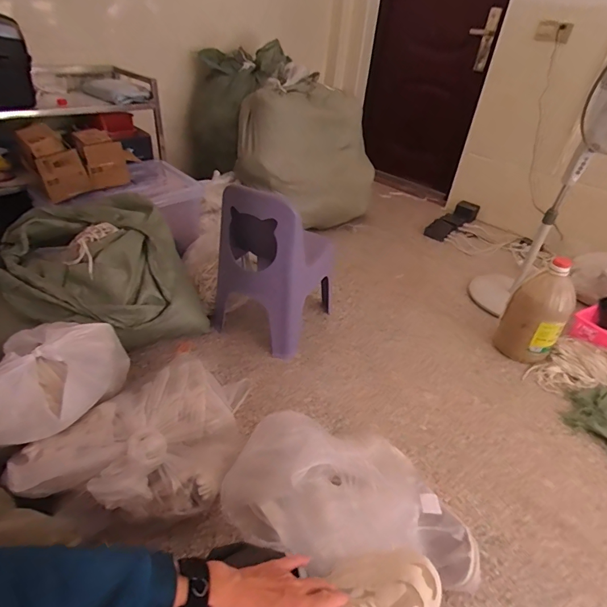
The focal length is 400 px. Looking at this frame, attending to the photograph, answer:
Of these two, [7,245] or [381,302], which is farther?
[381,302]

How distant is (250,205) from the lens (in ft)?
3.814

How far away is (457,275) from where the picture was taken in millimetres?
1929

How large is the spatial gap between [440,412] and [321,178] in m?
1.248

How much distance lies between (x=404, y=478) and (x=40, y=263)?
125.4cm

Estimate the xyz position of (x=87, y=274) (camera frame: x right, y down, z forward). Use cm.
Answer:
(-66.4, -9.0, 121.5)

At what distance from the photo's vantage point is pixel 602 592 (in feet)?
2.961

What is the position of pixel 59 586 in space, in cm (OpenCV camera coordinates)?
(-20.4, 23.6, 33.0)

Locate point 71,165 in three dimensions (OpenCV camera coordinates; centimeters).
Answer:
(-79.3, -47.1, 135.1)

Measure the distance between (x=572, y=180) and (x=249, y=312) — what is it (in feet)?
4.260

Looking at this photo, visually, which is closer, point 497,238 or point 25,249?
point 25,249

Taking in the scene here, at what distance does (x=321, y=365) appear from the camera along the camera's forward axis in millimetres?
1408

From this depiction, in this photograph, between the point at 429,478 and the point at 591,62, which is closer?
the point at 429,478

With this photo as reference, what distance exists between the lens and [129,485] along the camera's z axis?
2.632 feet

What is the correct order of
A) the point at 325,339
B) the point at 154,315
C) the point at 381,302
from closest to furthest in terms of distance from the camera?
the point at 154,315
the point at 325,339
the point at 381,302

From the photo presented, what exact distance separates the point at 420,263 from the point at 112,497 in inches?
65.84

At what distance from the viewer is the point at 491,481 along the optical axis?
110.3 cm

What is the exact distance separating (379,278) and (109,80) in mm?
1444

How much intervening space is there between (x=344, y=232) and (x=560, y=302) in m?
1.129

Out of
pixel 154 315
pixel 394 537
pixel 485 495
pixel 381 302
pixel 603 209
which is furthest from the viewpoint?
pixel 603 209

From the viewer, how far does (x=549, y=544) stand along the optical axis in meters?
0.979

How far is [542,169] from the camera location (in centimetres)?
211.5

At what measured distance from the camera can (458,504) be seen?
1039mm
